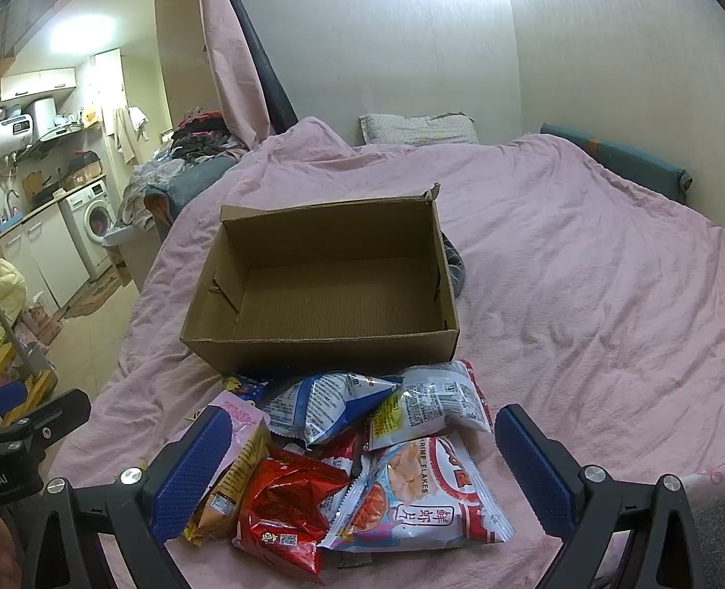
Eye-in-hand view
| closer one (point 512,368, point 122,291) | point 512,368 |
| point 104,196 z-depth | 211 cm |
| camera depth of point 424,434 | 23 cm |
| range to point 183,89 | 127 cm |
